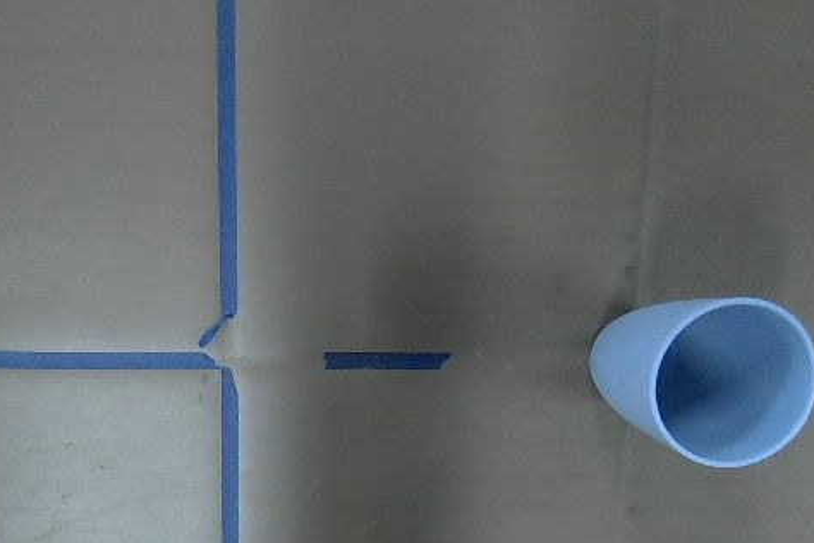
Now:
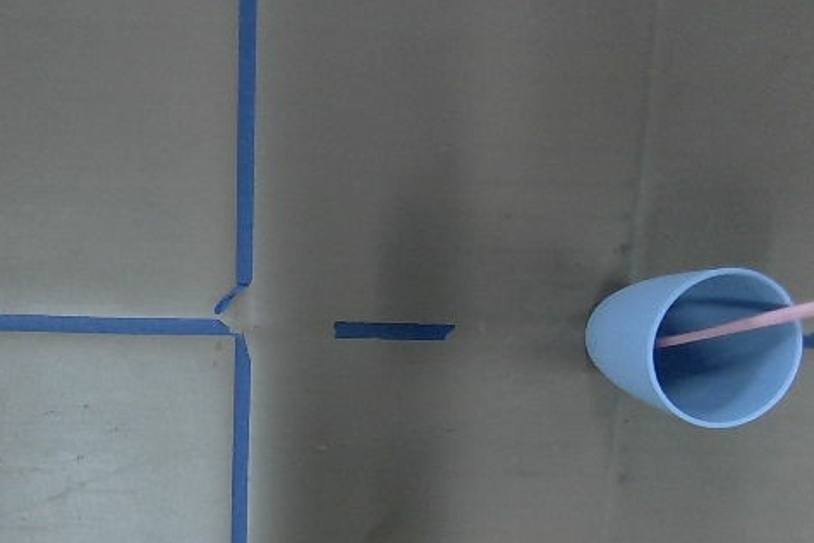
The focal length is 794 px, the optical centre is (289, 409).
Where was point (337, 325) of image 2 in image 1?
[327, 356]
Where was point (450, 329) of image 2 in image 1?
[446, 357]
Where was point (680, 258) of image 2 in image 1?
[690, 279]
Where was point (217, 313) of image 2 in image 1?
[202, 346]
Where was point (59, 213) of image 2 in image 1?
[37, 247]
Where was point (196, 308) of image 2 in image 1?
[180, 341]
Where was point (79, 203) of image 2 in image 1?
[57, 236]
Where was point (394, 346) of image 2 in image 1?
[387, 376]
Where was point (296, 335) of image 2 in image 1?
[285, 368]
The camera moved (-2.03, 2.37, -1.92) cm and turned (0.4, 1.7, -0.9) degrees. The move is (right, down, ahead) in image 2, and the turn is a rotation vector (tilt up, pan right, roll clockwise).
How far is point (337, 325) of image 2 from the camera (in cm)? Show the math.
Same point in image 1: (327, 356)
Lens distortion: small
Corrected for the turn = (327, 356) rotated by (-0.4, -1.7, 0.9) degrees = (304, 362)
Shift in y = 362 - 325 = 37 px
Pixels from centre = 362 - 409 = -47 px
Depth = (focal length × move down - pixels from centre × move ahead) / shift = (794 × 2.37 - (-47) × (-1.92)) / 37 = (1881.78 - 90.24) / 37 = 1791.54 / 37 = 48.4 cm
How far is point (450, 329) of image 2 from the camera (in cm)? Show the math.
Same point in image 1: (446, 357)
Lens distortion: small
Corrected for the turn = (446, 357) rotated by (-0.4, -1.7, 0.9) degrees = (422, 365)
Shift in y = 365 - 329 = 36 px
Pixels from centre = 365 - 409 = -44 px
Depth = (focal length × move down - pixels from centre × move ahead) / shift = (794 × 2.37 - (-44) × (-1.92)) / 36 = (1881.78 - 84.48) / 36 = 1797.3 / 36 = 49.9 cm
